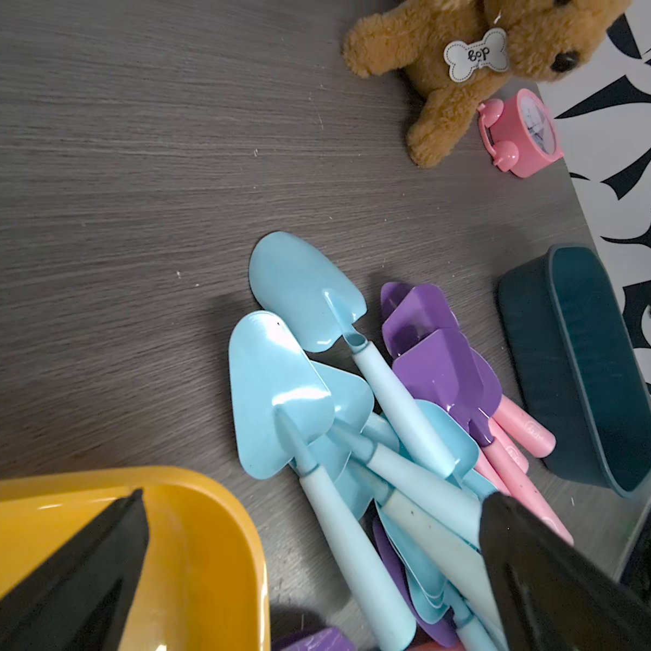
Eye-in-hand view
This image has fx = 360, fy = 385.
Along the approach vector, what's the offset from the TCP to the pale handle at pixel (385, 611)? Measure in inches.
1.6 inches
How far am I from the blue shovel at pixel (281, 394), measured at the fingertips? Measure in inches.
4.9 inches
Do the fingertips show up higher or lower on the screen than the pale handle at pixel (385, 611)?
higher
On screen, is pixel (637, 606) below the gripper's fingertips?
yes
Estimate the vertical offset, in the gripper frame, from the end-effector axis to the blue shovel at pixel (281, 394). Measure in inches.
down: 2.0 inches
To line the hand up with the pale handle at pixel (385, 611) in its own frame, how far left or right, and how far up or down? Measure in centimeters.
right: 4.2 centimeters; down: 12.9 centimeters
